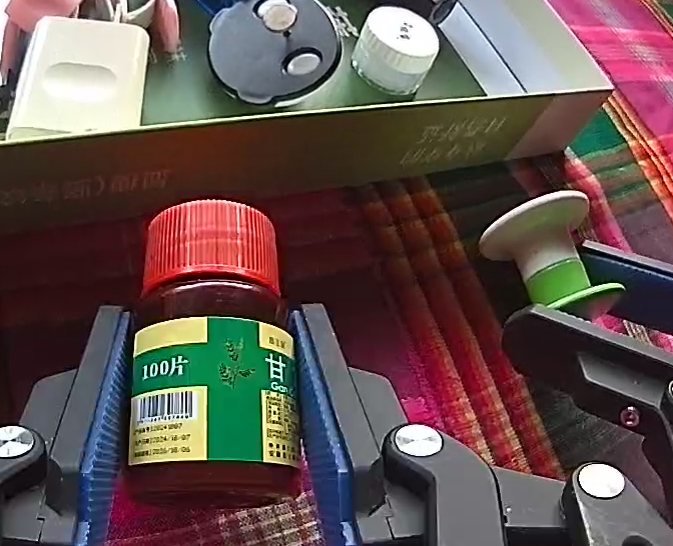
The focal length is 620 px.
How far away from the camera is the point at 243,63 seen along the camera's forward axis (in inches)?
6.91

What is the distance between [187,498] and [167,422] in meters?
0.02

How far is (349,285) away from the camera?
165mm

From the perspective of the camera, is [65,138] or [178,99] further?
[178,99]

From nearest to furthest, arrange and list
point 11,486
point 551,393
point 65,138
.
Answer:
point 11,486 < point 65,138 < point 551,393

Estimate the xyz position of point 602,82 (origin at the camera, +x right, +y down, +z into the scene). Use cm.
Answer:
(9.9, -6.3, 20.2)

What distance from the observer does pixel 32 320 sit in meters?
0.13

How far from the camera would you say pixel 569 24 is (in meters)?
0.29

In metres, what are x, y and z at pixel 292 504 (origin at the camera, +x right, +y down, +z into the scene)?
(-0.008, 0.052, 0.132)

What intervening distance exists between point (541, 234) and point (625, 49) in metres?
0.20

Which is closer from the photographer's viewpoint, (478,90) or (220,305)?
(220,305)

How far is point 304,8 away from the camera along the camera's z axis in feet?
0.59

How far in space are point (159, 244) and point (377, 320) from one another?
68 mm

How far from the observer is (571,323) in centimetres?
13.7

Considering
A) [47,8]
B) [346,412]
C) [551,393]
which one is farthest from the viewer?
[551,393]

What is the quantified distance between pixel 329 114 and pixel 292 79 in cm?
3.5

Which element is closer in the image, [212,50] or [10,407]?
[10,407]

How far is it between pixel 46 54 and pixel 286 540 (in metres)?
0.13

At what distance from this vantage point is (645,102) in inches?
10.78

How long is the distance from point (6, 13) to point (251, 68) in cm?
7.6

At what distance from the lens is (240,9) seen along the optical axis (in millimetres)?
183

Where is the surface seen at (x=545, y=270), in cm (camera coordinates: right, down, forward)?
(5.5, 0.1, 15.7)

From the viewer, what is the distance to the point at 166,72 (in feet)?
0.58
